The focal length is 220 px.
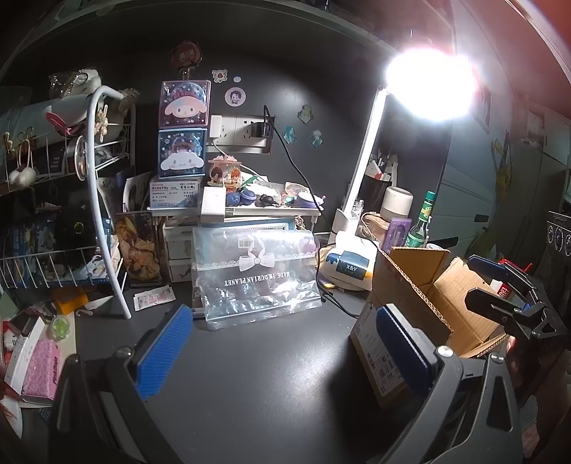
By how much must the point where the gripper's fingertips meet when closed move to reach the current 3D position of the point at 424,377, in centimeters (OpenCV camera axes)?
(5.2, 1.6, -7.4)

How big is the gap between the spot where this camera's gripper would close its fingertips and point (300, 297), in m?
0.289

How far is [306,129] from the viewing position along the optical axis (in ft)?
1.755

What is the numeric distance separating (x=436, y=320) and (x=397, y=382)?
0.116 m

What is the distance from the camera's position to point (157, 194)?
338 mm

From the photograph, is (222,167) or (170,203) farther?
(222,167)

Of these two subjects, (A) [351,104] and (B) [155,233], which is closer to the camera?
(B) [155,233]

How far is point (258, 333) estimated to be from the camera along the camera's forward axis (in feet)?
1.110

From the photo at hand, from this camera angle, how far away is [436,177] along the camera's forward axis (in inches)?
19.84

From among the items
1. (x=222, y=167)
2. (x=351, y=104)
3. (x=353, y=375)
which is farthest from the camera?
(x=351, y=104)

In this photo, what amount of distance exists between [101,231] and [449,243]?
1306 mm

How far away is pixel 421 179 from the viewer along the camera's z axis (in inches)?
21.94

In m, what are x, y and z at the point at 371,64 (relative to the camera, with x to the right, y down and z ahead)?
(0.220, -0.448, 0.387)

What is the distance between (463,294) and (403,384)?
0.182m

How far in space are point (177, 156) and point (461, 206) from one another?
1.245 m

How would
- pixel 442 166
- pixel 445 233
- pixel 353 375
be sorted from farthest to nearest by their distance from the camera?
pixel 445 233, pixel 442 166, pixel 353 375

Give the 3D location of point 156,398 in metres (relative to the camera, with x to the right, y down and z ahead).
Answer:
(-0.170, 0.209, 0.195)

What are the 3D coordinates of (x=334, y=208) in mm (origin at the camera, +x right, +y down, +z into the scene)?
(156, -101, 675)

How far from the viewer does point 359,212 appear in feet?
2.005

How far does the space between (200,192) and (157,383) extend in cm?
35.1

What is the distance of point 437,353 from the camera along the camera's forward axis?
62mm

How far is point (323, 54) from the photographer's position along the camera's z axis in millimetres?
387

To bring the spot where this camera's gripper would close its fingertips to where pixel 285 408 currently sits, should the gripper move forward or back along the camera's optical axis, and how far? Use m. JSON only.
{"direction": "forward", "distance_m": 0.094}

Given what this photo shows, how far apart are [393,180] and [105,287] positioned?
839mm

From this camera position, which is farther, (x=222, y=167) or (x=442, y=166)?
(x=442, y=166)

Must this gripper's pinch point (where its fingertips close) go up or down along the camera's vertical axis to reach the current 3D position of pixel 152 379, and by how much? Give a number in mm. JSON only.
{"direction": "down", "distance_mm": 19}

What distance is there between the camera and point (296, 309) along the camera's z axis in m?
0.396
